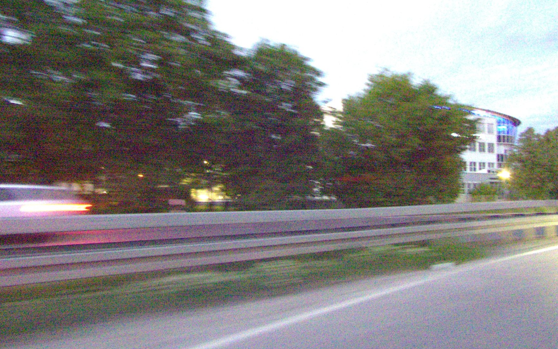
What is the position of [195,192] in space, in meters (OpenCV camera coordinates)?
(-9.48, 1.95, 37.89)

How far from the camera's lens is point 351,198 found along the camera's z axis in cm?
2607

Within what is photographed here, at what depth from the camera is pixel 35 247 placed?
8.11 metres

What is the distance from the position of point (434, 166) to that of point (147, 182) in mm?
21558

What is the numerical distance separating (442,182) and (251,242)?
2470 cm

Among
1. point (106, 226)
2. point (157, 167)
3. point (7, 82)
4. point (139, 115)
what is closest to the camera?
point (106, 226)

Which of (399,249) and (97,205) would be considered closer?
(399,249)

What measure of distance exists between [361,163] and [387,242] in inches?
713

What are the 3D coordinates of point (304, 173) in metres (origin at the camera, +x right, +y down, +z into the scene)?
(1.51, -0.06, 20.46)

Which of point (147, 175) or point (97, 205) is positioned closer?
point (97, 205)

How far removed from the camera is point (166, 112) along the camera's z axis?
1660 centimetres

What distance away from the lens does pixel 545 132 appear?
62.0 meters

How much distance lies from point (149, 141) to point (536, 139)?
55049 mm

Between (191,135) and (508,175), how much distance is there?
51.5 meters

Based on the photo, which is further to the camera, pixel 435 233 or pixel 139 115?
pixel 139 115

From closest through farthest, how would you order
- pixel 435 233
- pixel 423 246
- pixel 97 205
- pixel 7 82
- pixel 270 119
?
pixel 435 233 → pixel 423 246 → pixel 97 205 → pixel 7 82 → pixel 270 119

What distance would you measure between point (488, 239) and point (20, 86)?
706 inches

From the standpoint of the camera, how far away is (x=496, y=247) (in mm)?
9611

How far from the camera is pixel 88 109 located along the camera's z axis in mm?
14894

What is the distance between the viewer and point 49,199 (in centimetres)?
931

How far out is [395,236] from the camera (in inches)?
287

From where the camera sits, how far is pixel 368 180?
2472cm

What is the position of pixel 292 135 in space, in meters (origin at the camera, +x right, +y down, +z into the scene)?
(0.72, -2.07, 19.14)
